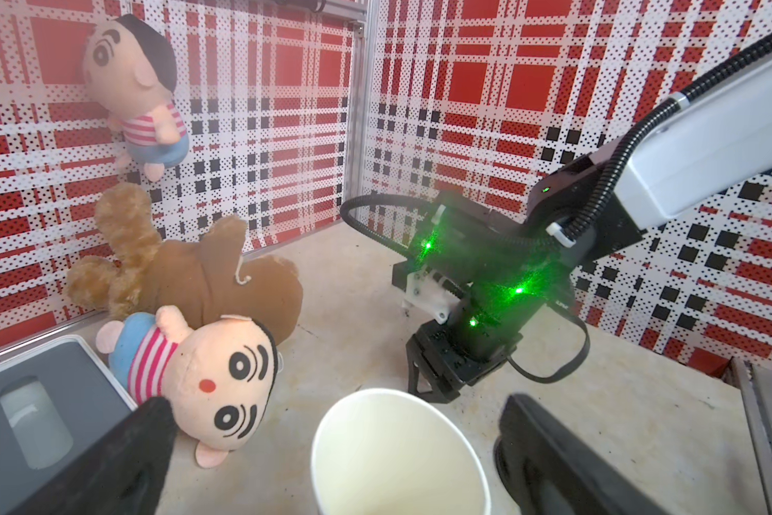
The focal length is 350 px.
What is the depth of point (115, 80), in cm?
40.4
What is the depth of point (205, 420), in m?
0.314
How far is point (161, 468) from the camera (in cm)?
9.2
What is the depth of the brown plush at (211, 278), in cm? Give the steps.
True size ~ 24.7 cm
Opposite edges: (110, 247), (300, 306)
Size in the image = sqrt((300 - 110)**2 + (306 - 247)**2) = 199 px
Distance = focal length * true size / size in the image = 350 * 24.7 / 199 = 43.4 cm
